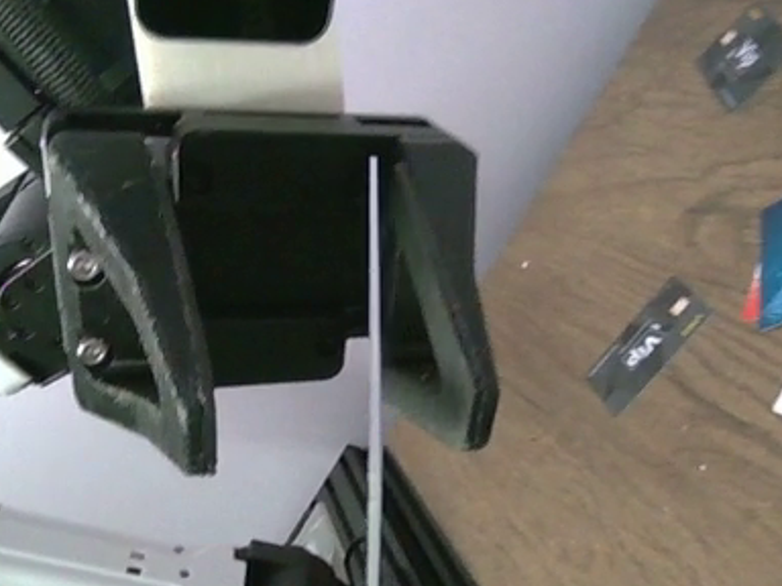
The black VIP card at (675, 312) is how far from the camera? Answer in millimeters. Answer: 487
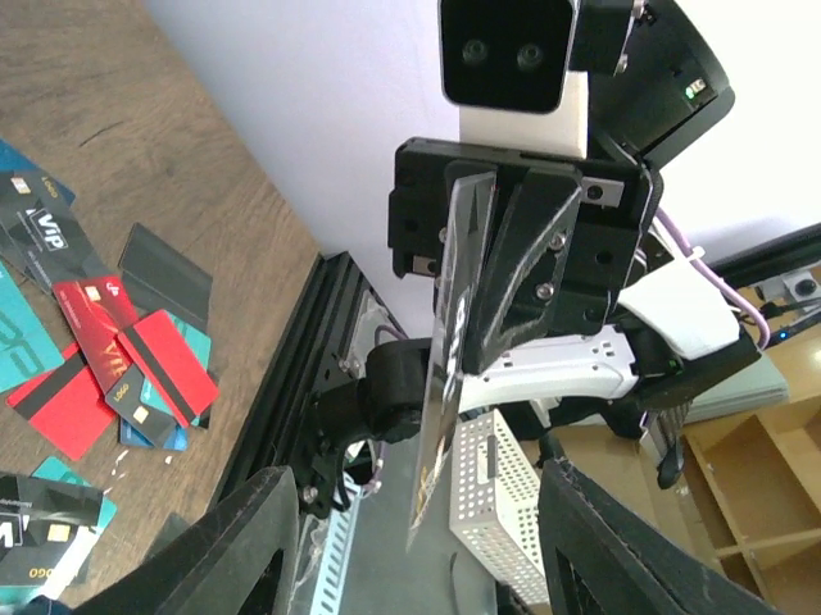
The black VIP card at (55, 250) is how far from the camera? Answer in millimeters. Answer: 346
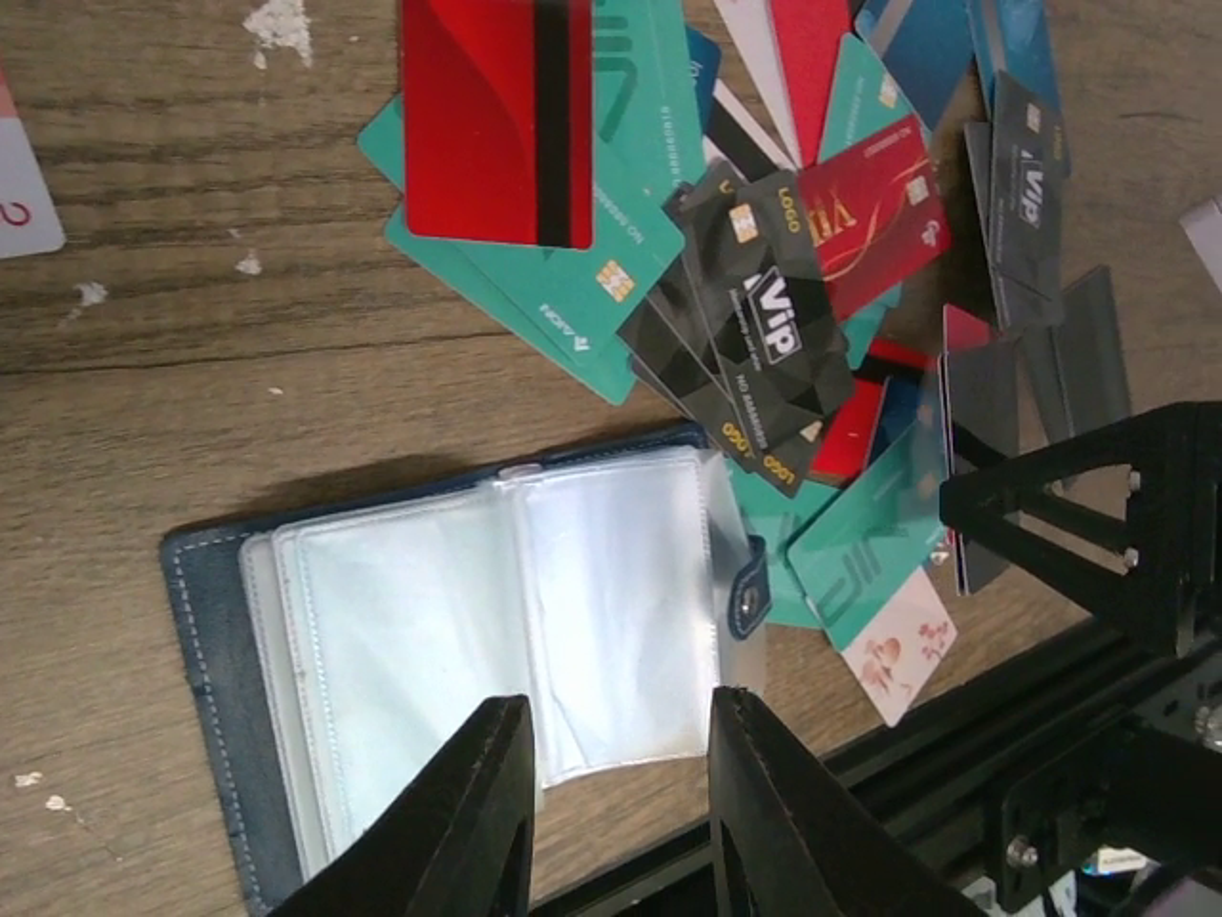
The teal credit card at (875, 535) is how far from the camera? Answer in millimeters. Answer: 296
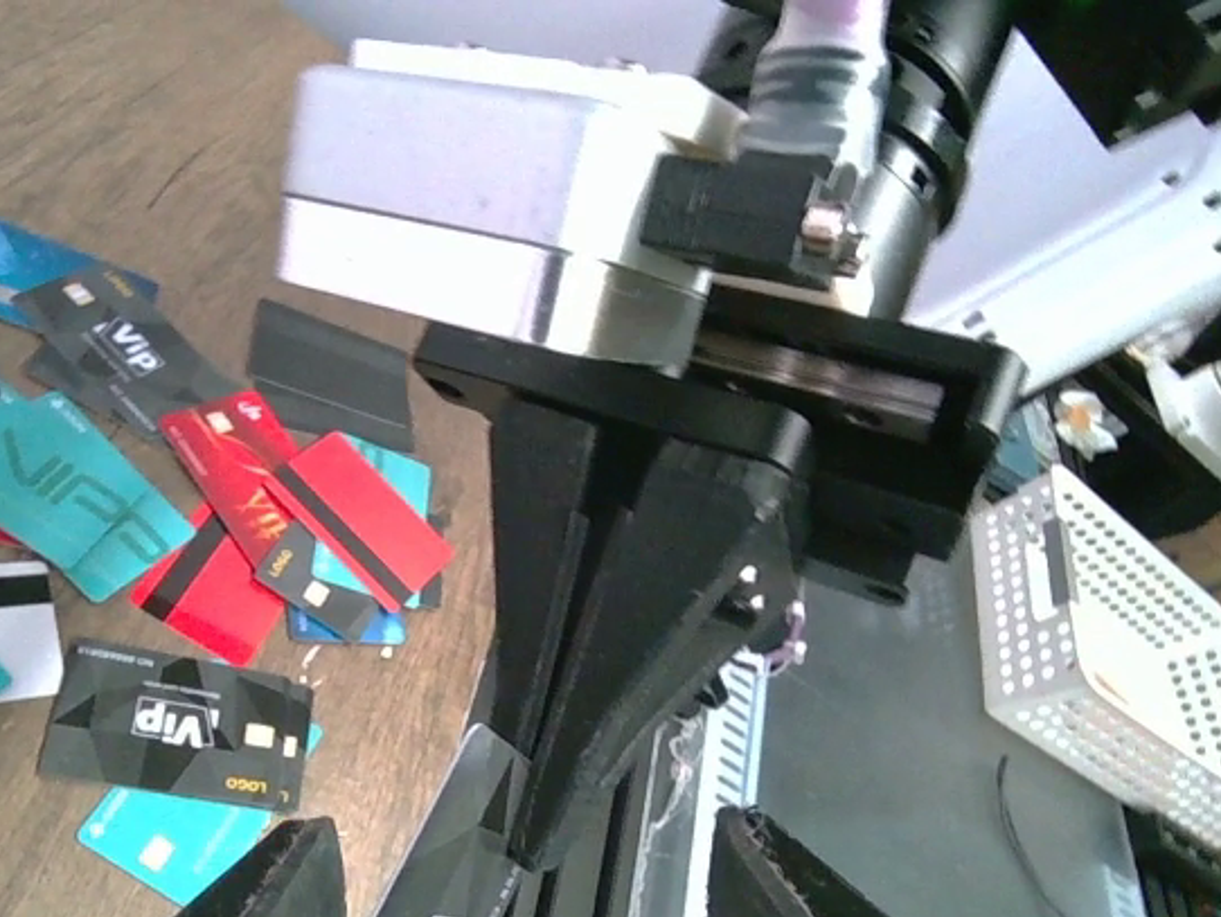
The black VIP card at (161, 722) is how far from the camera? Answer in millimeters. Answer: 334
